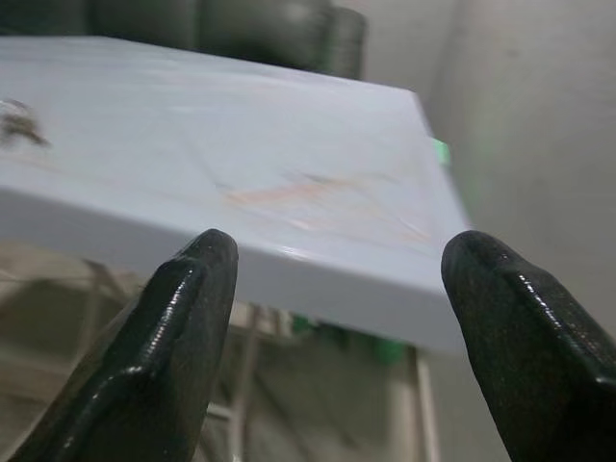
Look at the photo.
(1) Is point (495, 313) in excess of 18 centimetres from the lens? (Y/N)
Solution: N
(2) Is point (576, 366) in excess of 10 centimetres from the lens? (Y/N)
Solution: N
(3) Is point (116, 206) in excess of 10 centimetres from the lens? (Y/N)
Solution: Y
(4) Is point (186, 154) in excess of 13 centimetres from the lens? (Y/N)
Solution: Y
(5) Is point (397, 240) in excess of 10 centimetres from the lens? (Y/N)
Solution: Y
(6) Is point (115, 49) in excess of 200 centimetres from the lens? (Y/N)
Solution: N
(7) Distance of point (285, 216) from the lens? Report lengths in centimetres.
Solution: 23.4 centimetres
